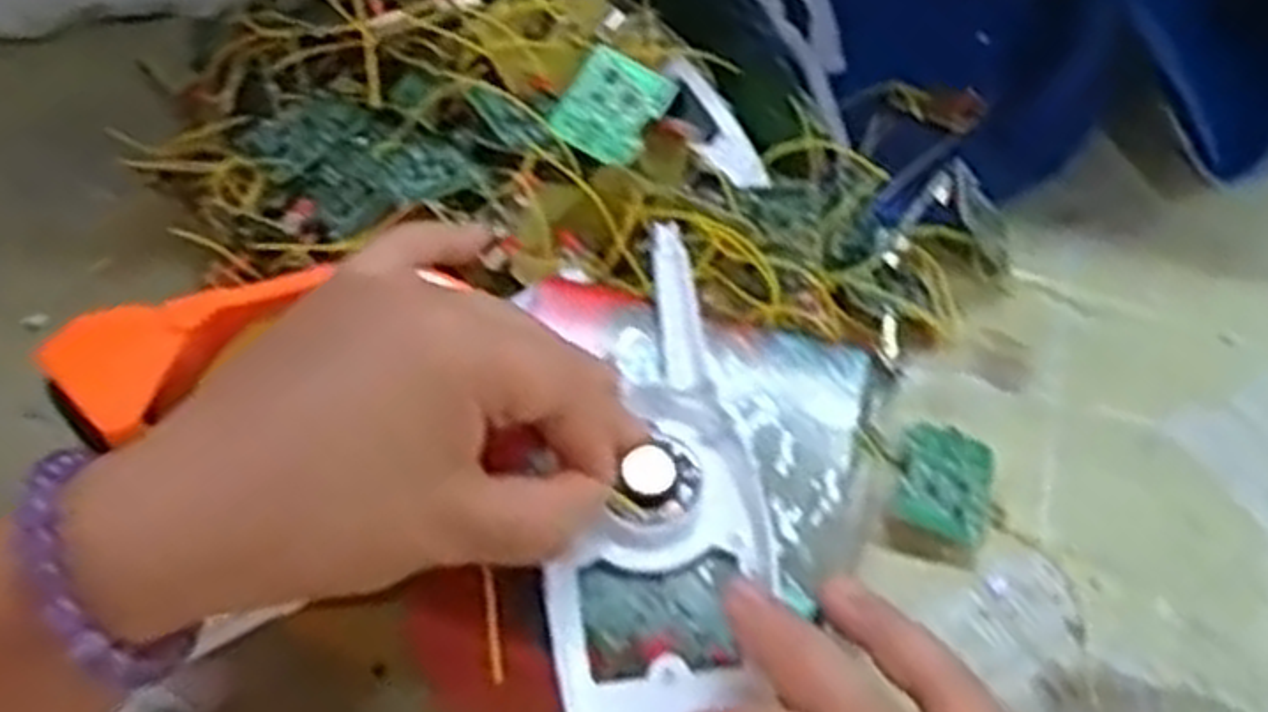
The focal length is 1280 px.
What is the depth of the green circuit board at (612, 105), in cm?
48.2
